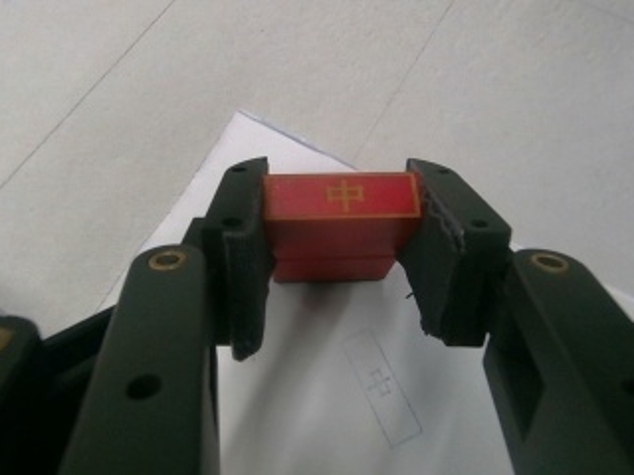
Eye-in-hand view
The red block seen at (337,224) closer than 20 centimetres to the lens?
yep
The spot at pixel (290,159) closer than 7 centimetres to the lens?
nope
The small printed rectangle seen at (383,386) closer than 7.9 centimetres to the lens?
nope
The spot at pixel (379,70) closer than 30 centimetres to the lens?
yep
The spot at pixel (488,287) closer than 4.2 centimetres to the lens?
nope
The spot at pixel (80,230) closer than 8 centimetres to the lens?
nope
